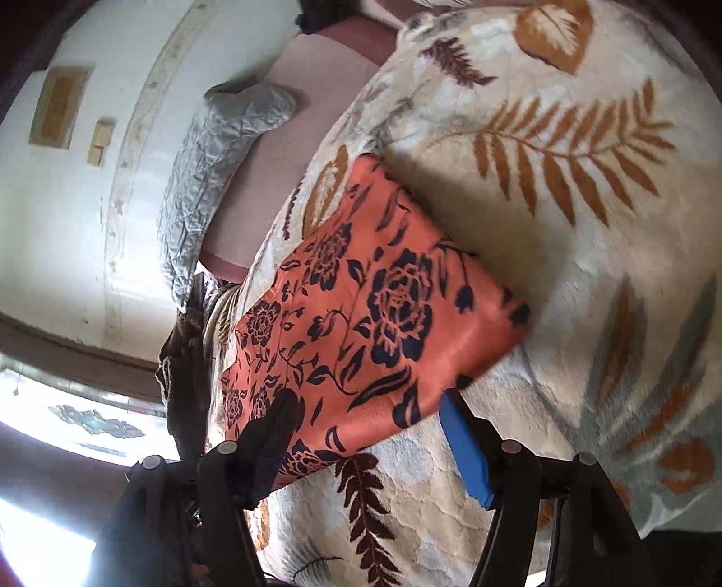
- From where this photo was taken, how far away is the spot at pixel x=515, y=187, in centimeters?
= 13.4
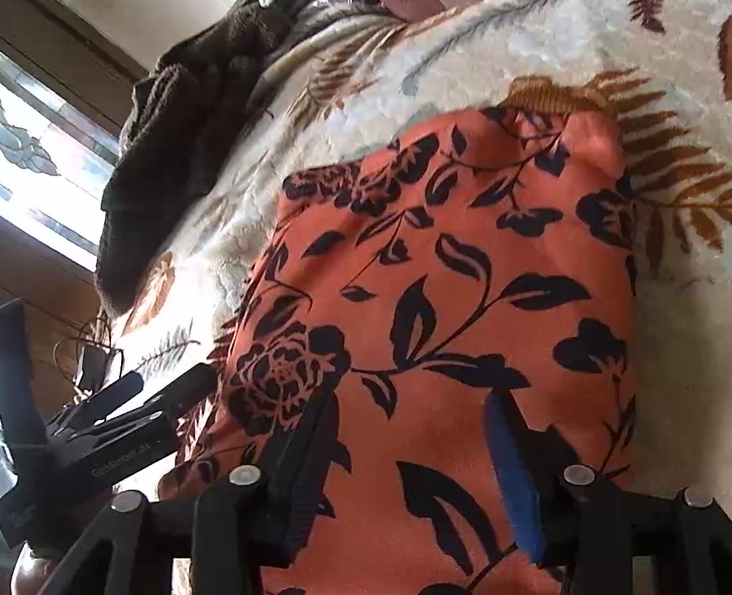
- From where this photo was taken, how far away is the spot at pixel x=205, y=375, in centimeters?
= 23.0
